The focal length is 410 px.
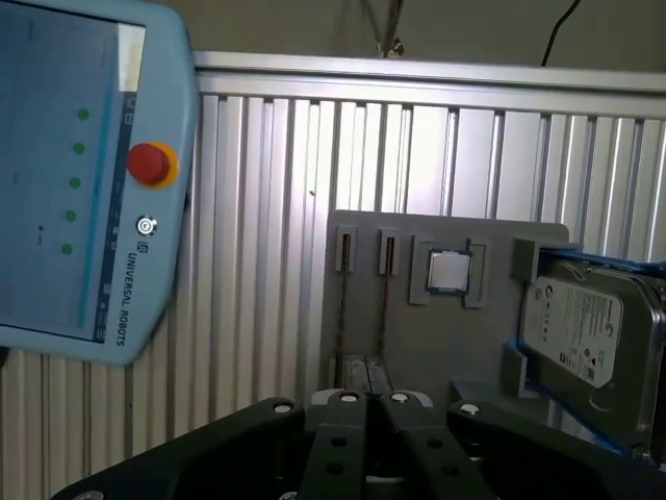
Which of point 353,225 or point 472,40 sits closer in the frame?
point 353,225

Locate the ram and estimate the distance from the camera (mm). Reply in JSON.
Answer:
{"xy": [344, 278], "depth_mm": 352}

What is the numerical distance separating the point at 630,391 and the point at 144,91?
1.260 ft

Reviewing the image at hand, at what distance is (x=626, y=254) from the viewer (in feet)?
1.165

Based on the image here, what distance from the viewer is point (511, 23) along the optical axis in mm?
1049

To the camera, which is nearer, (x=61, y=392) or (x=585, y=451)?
(x=585, y=451)

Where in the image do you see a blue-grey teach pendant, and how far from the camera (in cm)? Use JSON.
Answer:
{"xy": [74, 176], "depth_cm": 33.2}

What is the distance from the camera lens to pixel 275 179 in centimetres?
35.7

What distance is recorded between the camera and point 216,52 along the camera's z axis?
346 mm

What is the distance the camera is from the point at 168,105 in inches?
12.64

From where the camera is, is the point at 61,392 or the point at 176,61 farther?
the point at 61,392

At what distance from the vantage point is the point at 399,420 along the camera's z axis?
10.5cm

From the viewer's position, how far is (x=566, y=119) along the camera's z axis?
346mm

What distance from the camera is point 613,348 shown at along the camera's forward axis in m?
0.237

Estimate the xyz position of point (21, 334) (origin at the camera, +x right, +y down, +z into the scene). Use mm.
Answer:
(-263, 67, 341)

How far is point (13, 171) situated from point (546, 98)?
17.68 inches

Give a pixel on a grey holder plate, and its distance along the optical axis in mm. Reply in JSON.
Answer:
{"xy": [416, 334], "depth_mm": 359}

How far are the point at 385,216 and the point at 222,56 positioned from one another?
19.3 centimetres

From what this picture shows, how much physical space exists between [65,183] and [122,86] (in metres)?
0.092

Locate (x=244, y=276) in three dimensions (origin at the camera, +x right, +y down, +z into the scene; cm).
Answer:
(-8.0, 1.9, 36.6)
